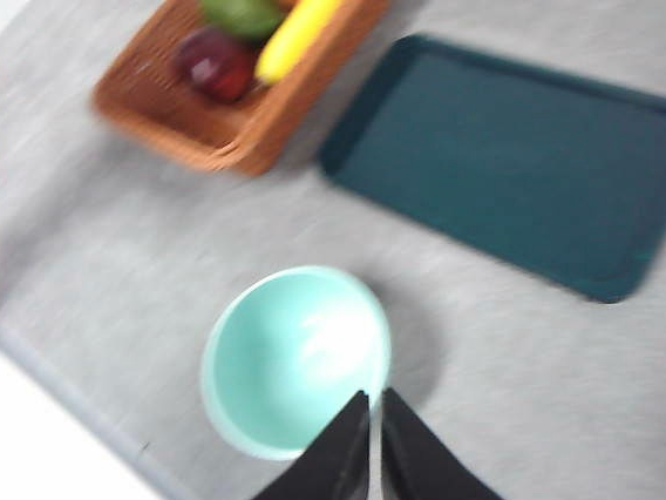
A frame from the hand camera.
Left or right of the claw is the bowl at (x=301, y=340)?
left

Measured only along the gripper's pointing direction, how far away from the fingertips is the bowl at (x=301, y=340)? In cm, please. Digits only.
24.4

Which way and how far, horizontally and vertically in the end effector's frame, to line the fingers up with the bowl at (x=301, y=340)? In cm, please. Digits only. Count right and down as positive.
[-5.3, 11.1]

